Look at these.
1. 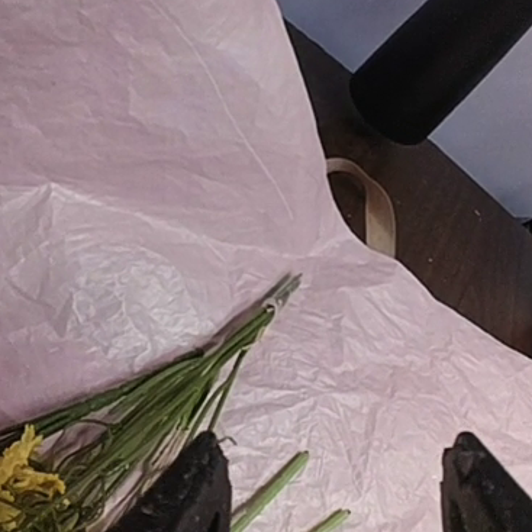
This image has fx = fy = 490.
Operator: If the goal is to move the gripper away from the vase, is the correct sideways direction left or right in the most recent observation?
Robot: left
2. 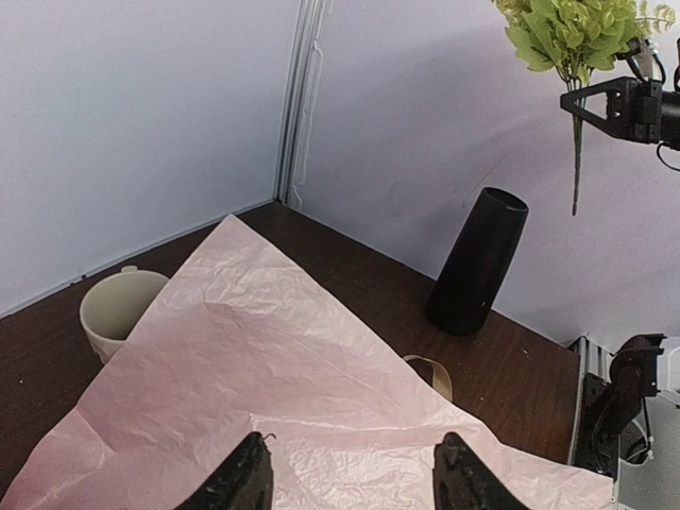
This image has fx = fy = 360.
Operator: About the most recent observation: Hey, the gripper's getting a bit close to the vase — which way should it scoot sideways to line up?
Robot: right
